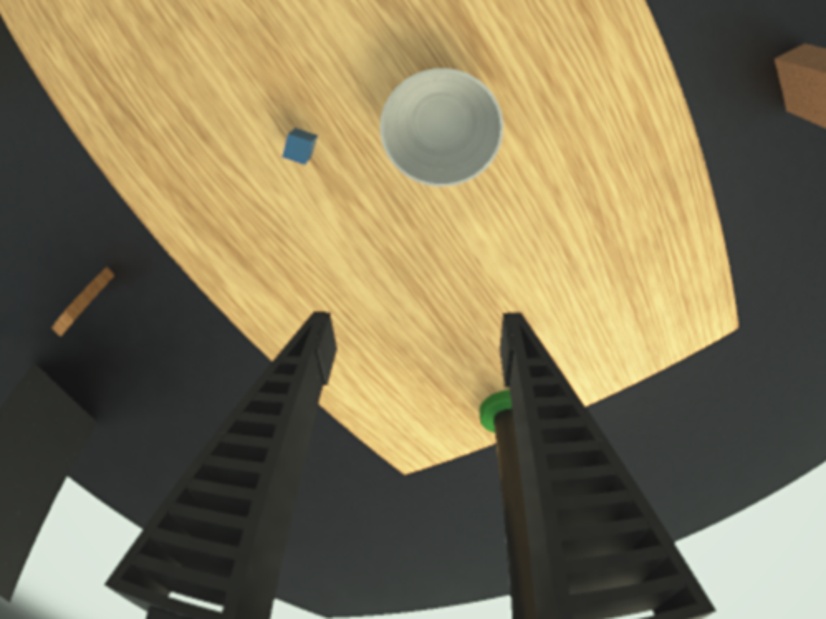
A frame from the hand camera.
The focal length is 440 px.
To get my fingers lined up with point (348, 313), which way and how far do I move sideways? 11.2 centimetres to the left
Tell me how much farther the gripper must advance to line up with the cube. Around 29.8 centimetres
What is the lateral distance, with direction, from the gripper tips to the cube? 13.4 centimetres to the left
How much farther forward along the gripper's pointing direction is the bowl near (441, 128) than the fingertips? Around 32.4 centimetres
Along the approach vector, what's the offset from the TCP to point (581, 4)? Around 33.2 centimetres
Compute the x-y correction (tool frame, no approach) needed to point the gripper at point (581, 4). 14.5 centimetres to the right, 12.5 centimetres up
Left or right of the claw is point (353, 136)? Left
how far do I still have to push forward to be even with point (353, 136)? Around 32.6 centimetres
